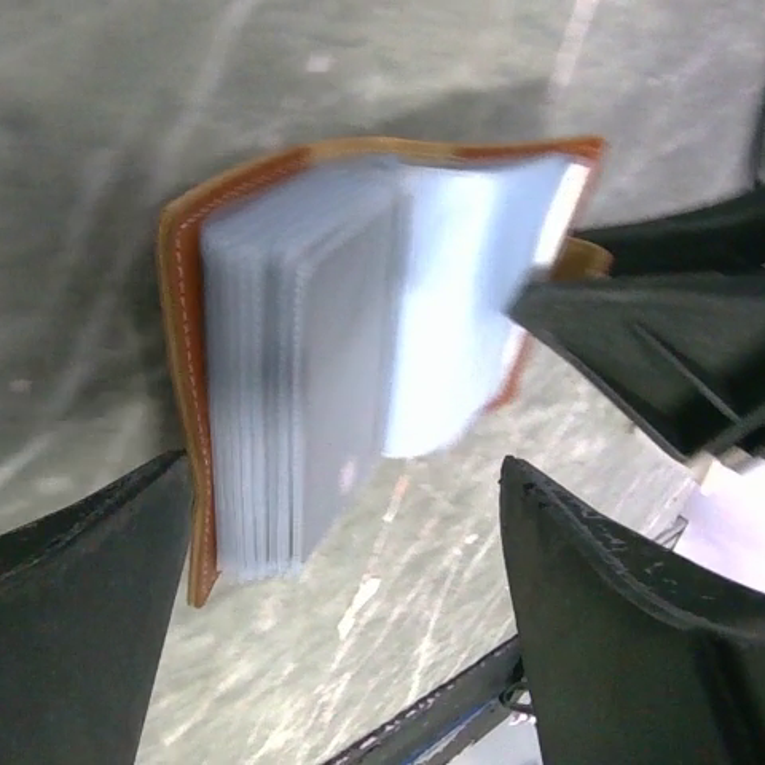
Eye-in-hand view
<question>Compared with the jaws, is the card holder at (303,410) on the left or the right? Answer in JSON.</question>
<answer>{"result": "left"}</answer>
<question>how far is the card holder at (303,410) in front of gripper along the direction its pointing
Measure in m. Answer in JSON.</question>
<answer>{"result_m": 0.016}</answer>
